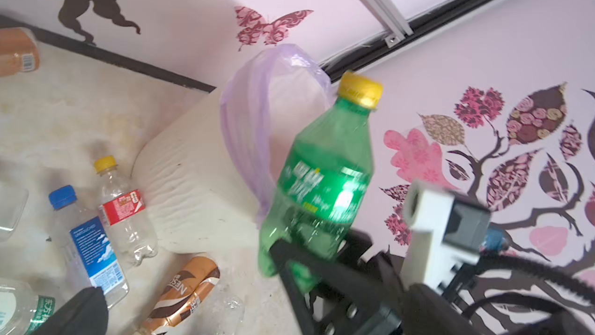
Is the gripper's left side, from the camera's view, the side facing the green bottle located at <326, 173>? no
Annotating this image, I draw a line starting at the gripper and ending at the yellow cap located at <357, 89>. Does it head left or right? right
